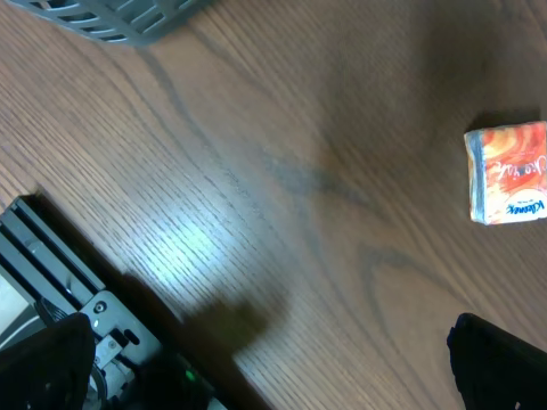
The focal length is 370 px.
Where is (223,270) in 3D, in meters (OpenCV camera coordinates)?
(-0.043, 0.057, 0.319)

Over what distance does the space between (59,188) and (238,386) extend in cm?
23.5

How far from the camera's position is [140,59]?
0.309 metres

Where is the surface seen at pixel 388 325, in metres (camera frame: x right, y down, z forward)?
(0.098, 0.103, 0.317)

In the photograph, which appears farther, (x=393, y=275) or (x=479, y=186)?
(x=393, y=275)

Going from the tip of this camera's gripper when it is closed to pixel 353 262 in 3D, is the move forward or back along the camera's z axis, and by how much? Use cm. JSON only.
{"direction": "forward", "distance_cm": 22.0}

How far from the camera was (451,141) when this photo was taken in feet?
0.999

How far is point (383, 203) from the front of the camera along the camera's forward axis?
0.310 metres

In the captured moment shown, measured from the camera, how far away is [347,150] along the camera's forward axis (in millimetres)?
308

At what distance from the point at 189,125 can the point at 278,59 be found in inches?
3.62

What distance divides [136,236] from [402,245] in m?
0.228

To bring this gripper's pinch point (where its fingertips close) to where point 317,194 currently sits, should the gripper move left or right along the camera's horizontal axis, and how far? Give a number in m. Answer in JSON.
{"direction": "right", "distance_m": 0.039}

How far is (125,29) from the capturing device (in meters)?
0.247

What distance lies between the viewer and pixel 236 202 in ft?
1.032

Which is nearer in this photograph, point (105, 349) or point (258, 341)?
point (105, 349)

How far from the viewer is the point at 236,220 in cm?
31.6

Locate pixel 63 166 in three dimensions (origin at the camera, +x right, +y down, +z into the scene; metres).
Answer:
(-0.183, -0.033, 0.318)

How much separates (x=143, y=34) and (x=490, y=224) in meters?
0.313

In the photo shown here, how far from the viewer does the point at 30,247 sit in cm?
30.7

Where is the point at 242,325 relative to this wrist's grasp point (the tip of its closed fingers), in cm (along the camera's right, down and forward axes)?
(-2.5, 7.1, 22.7)

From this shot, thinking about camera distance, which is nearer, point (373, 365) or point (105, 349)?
point (105, 349)

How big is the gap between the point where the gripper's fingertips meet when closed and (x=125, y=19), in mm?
223

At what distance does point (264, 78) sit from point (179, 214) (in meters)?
0.136

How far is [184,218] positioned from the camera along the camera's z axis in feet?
1.040

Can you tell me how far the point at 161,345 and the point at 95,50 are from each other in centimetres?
25.3
